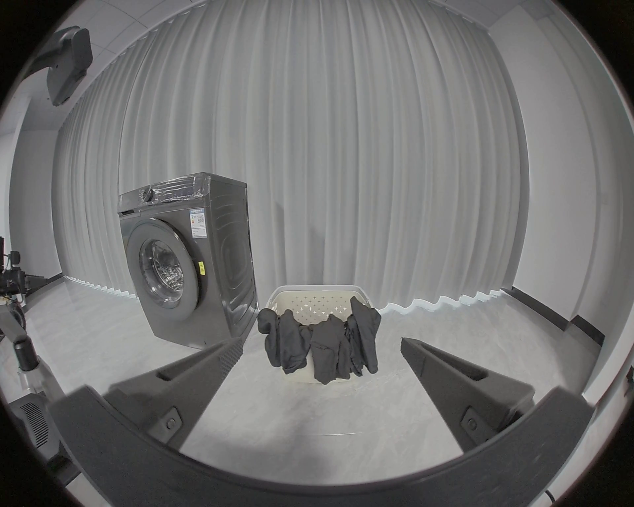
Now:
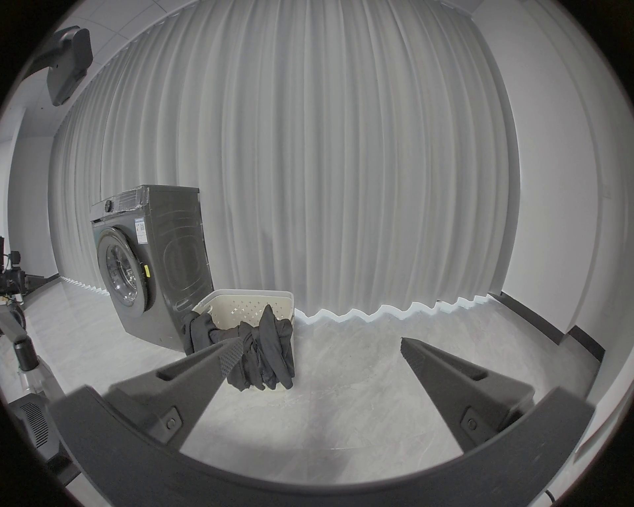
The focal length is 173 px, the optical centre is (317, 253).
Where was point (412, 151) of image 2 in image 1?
[447, 161]
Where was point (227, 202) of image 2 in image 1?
[274, 199]
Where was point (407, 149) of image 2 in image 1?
[442, 159]
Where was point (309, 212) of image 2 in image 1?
[361, 212]
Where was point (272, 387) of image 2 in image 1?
[360, 374]
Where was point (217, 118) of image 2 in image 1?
[266, 114]
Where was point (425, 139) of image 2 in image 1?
[457, 152]
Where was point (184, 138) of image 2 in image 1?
[226, 131]
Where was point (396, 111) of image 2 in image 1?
[434, 124]
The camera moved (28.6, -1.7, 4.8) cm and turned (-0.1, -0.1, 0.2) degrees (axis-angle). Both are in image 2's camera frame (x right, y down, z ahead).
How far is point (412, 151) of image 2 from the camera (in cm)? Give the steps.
Match in image 1: (447, 161)
Lens distortion: too large to triangulate
Estimated depth ≈ 79.6 cm
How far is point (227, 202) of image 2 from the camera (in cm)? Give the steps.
Match in image 1: (274, 199)
Lens distortion: too large to triangulate
Estimated depth ≈ 94.3 cm
